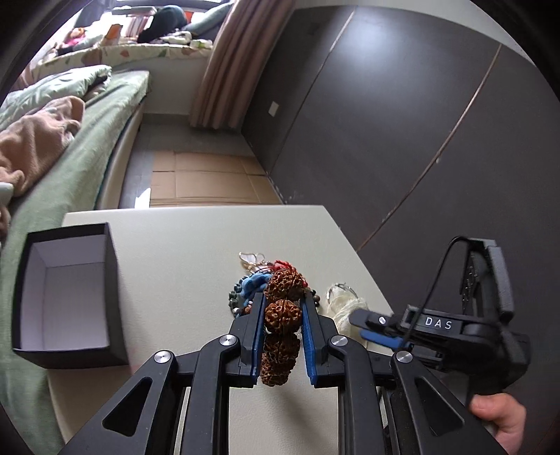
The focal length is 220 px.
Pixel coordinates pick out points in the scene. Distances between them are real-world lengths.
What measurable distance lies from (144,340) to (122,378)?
45mm

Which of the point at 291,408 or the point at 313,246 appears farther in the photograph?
the point at 313,246

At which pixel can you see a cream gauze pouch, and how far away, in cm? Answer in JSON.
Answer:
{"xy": [341, 303], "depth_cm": 27.1}

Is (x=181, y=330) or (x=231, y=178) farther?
(x=231, y=178)

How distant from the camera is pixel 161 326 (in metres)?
0.17

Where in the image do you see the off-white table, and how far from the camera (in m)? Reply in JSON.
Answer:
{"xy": [196, 245], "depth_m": 0.244}

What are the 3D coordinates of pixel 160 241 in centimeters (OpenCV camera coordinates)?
(-14.3, -0.3, 22.6)

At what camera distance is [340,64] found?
2.271 ft

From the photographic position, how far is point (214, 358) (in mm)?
66

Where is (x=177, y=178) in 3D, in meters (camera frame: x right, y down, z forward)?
(-0.529, -0.331, 0.971)

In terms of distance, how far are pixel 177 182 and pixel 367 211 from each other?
874 millimetres

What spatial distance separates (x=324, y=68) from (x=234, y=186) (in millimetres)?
779

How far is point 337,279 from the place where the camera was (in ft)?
0.97

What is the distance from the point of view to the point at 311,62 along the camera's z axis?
2.740ft

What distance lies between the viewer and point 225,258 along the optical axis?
0.25m

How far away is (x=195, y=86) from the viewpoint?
1174mm

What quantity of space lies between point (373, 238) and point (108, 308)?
736mm

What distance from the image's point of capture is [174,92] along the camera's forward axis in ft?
3.73

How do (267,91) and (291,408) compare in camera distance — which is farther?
(267,91)
